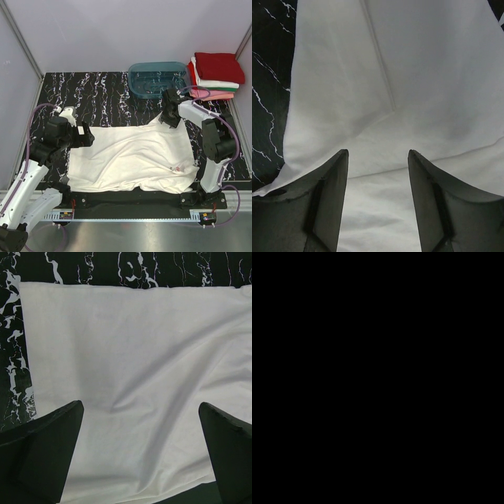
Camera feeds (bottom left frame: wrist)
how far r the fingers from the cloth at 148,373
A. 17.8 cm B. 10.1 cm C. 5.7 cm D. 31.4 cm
A
